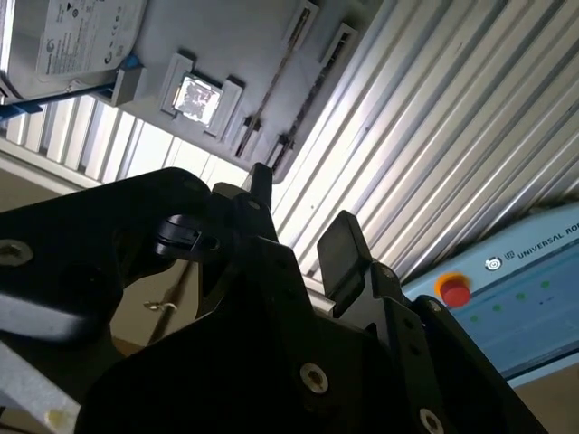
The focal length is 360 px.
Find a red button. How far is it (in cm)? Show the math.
Position in the image: (455, 293)
Edges: (448, 280), (461, 306)
Apparent span = √((461 - 448)² + (306 - 280)²) = 29 px
Physical span ≈ 3.1 cm
Distance from the camera = focal length × physical span / apparent span = 360 × 3.1 / 29 = 38.5 cm
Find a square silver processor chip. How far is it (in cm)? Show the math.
Position in the image: (197, 97)
Edges: (178, 90), (216, 109)
Apparent span = √((216 - 178)² + (109 - 90)²) = 42 px
Physical span ≈ 3.6 cm
Distance from the camera = focal length × physical span / apparent span = 360 × 3.6 / 42 = 30.9 cm
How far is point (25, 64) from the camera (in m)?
0.197
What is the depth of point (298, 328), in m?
0.073
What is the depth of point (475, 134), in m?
0.345
